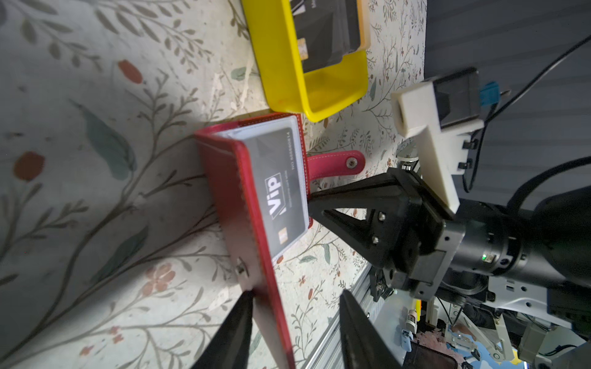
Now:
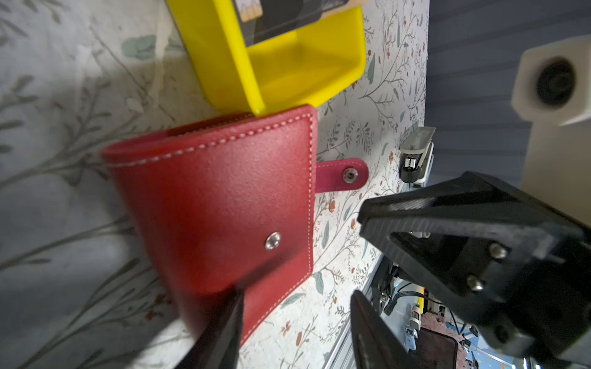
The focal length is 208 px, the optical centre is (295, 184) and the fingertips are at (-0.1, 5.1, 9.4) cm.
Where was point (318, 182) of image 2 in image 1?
[328, 166]
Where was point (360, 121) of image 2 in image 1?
[363, 129]
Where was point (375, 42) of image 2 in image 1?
[376, 68]
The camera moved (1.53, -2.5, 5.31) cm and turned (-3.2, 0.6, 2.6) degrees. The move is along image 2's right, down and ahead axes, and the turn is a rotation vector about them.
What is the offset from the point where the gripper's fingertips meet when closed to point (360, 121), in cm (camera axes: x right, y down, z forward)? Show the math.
In image 1: (363, 129)
Lens distortion: small
Corrected for the turn = (363, 129) rotated by (3.2, -0.6, -2.6) degrees = (359, 114)
Shift in y = 114 − 121 = -7 px, too small to triangulate
Depth by eye ≈ 22.3 cm
Right of the camera ≈ 7.0 cm
Down from the camera ≈ -6.4 cm
Offset = (right, down, depth) − fingertips = (7.0, -6.4, 22.3) − (-0.1, 5.1, 9.4) = (7.1, -11.5, 12.9) cm
Would closing now pinch that exact spot? no
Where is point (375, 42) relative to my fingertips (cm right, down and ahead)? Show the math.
In image 1: (376, 68)
Lens distortion: small
Corrected for the turn = (376, 68) rotated by (3.2, -0.6, -2.6) degrees = (370, 49)
Shift in y = 49 − 42 = 7 px, too small to triangulate
Depth by eye ≈ 23.1 cm
Right of the camera ≈ 8.9 cm
Down from the camera ≈ -14.9 cm
Offset = (right, down, depth) − fingertips = (8.9, -14.9, 23.1) − (-0.1, 5.1, 9.4) = (9.0, -20.0, 13.7) cm
Would closing now pinch that exact spot? no
